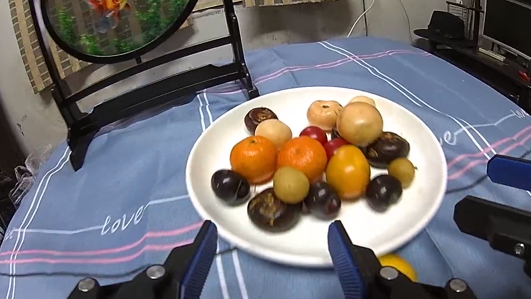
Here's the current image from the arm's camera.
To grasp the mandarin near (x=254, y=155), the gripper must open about 4.3 cm.
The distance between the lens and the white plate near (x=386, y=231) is 17.4 cm.
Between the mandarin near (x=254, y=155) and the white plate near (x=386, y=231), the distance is 13.0 cm.
